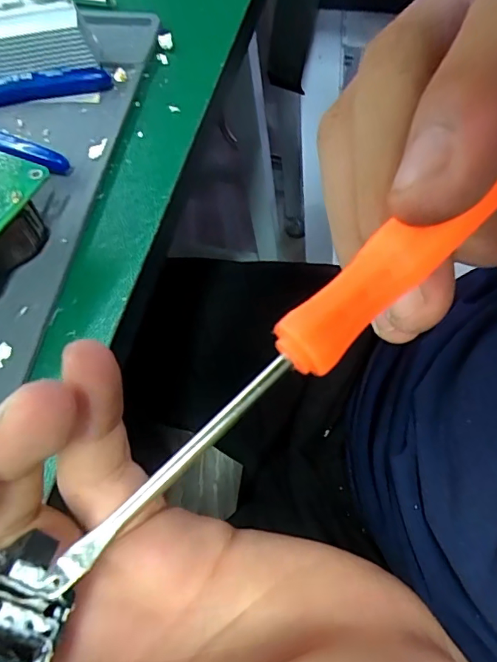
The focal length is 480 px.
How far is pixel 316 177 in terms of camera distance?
0.58 meters

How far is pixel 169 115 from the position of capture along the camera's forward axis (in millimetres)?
315

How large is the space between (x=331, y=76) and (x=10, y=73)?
11.38 inches

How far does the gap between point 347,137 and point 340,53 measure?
42.4 centimetres

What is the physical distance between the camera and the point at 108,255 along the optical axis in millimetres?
267

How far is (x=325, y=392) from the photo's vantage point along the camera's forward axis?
418mm

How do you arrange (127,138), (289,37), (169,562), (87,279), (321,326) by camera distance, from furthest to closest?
(289,37)
(127,138)
(87,279)
(169,562)
(321,326)

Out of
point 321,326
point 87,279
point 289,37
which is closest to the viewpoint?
point 321,326

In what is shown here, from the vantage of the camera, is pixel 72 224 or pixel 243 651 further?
pixel 72 224

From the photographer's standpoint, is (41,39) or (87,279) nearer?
(87,279)

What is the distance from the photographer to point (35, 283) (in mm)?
261

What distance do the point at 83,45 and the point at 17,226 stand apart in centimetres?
14.0

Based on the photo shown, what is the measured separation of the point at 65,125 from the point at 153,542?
0.28 m

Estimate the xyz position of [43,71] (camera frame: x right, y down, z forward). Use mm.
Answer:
(-115, -147, 328)

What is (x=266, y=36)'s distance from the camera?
418mm

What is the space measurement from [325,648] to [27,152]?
29.1 cm

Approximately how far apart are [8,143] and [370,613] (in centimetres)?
29.9

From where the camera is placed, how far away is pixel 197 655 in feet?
0.30

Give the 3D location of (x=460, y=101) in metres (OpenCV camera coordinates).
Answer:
(0.030, -0.031, 0.068)

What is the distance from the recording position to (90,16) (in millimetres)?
373

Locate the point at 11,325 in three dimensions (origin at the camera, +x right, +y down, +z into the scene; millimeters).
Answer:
(-109, 1, 247)

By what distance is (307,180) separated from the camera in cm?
58.6

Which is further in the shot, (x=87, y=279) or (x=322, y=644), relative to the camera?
(x=87, y=279)
